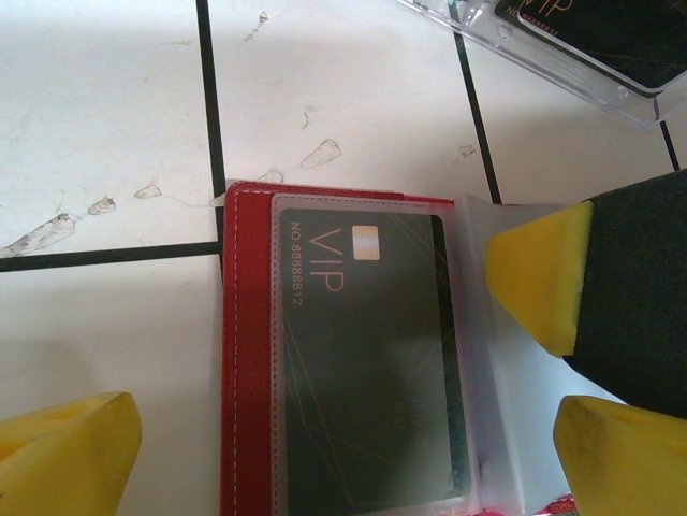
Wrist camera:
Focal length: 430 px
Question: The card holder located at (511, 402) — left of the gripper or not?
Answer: nope

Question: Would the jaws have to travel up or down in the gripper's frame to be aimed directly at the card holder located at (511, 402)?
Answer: In the end effector's frame, the vertical direction toward the card holder located at (511, 402) is down.

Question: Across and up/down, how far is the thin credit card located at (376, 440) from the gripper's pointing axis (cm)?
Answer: To line the gripper up with the thin credit card located at (376, 440) in its own frame, it should move 0.8 cm right and 2.5 cm down.

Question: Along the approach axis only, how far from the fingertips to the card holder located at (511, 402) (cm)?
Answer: In the gripper's forward direction, the gap from the tips to the card holder located at (511, 402) measures 2.7 cm.

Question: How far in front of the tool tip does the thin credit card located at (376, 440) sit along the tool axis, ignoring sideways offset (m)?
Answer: Measured along the approach axis, the fingertips are short of the thin credit card located at (376, 440) by 0.015 m.

